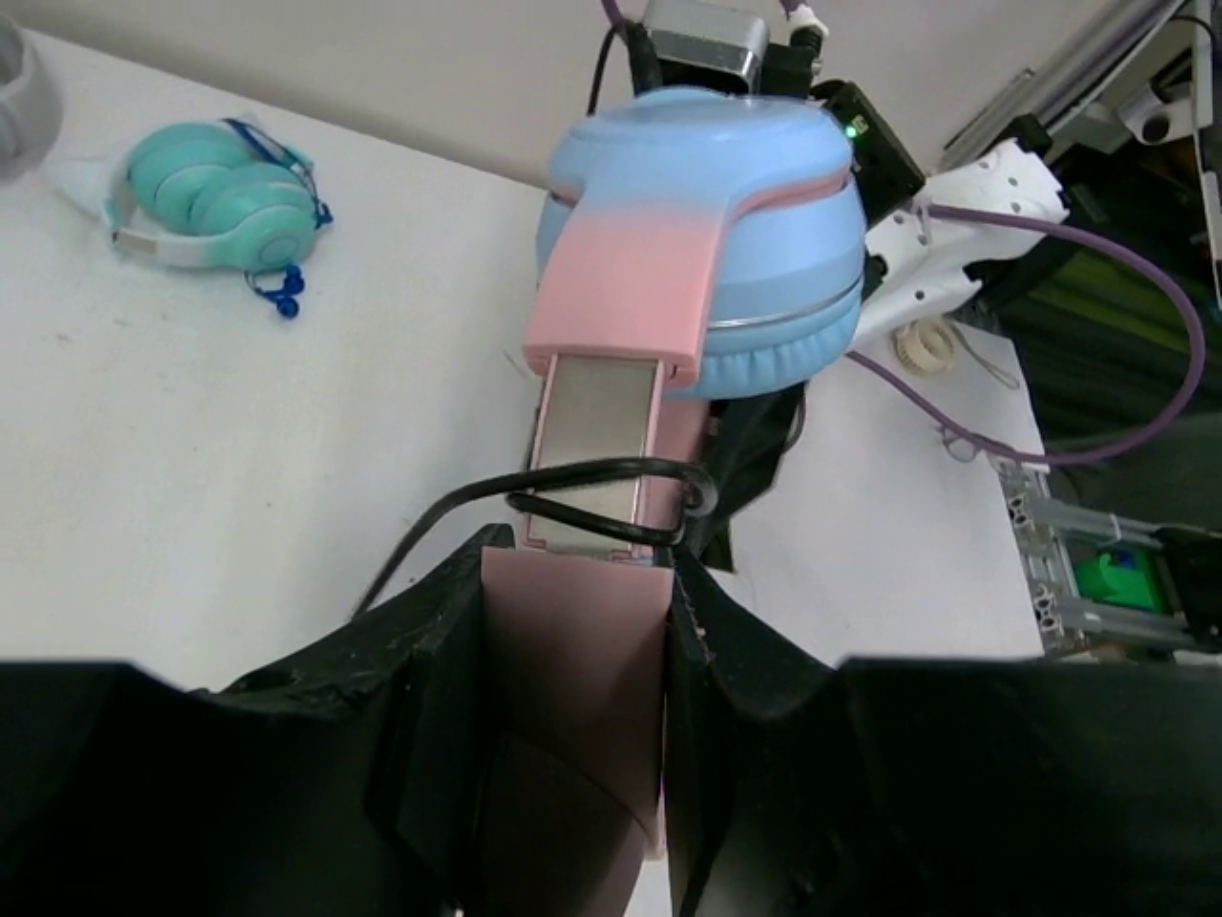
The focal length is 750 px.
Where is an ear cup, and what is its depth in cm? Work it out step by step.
Position in the image: (176, 161)
Opposite edges: (145, 208), (220, 126)
Size in the image = sqrt((220 - 145)**2 + (208 - 126)**2) = 111 px
True size ~ 8.3 cm
Depth = focal length * true size / size in the image = 750 * 8.3 / 111 = 56.1 cm
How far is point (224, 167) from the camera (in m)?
0.556
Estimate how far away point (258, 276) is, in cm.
60.2
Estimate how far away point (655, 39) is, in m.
0.238
